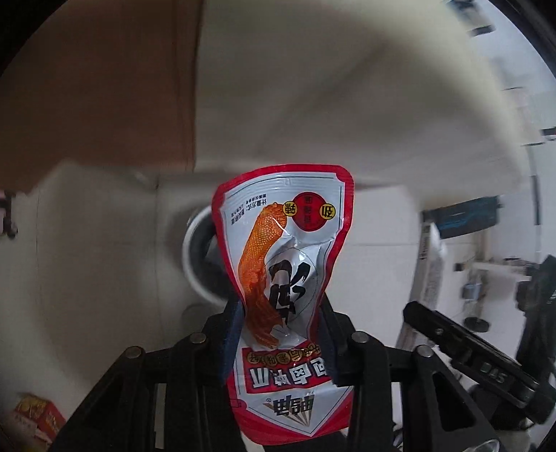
Verify: point column 397, row 278 has smaller depth from the camera than point column 278, row 343. True or false?
False
Measure the straight-line distance from point column 360, row 279 to point column 397, row 278. [cm]
Approx. 27.0 centimeters
Can you tell me whether point column 280, row 186 or point column 360, row 279 is closer to the camera?
Point column 280, row 186
Need the closer of point column 371, row 200 and point column 135, row 319 to the camera.
Point column 135, row 319
Let me know the depth of point column 430, row 101. [cm]
Approx. 11.1 centimeters
what's the real distance point column 278, row 343 to point column 135, row 319
[cm]
Approx. 78.9 centimeters
